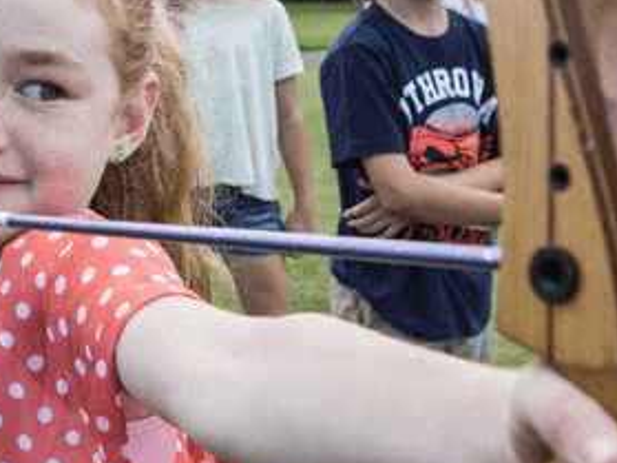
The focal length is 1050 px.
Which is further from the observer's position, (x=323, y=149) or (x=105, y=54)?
(x=323, y=149)

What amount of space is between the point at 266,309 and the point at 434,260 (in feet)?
8.76

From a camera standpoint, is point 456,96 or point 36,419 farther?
point 456,96

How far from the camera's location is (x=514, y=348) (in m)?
4.39

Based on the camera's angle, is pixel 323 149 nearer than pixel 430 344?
No

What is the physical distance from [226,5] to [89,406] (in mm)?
2461

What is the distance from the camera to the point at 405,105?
2.38 m

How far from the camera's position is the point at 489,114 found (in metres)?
2.56

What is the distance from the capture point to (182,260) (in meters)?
1.46

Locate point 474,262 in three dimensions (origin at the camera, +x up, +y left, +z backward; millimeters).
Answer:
(-18, -99, -655)

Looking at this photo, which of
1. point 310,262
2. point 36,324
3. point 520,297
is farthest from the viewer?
point 310,262

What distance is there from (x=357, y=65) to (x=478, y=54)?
34cm

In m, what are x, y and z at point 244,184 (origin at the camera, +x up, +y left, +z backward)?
(0.14, 0.20, -3.24)

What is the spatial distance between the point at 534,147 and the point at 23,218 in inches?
18.8

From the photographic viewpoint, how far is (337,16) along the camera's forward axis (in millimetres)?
27494

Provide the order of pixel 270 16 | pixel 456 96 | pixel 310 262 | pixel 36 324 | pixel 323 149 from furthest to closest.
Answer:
pixel 323 149, pixel 310 262, pixel 270 16, pixel 456 96, pixel 36 324

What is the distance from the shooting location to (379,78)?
234 cm

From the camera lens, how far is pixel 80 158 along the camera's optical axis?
3.83ft

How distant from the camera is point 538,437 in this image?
607 mm

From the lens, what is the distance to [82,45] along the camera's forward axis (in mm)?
1147

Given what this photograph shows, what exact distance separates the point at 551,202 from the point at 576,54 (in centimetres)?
8

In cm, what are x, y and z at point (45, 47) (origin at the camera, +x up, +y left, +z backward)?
(20, 28, -110)

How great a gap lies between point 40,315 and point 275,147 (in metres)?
2.45
